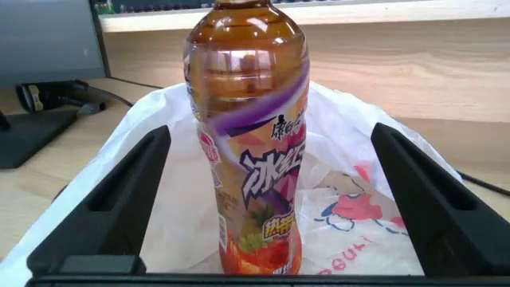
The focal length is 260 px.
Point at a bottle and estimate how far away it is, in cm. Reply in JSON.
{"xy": [247, 63], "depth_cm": 10.8}
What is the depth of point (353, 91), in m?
0.442
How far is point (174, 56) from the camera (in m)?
0.499
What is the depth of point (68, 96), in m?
0.564
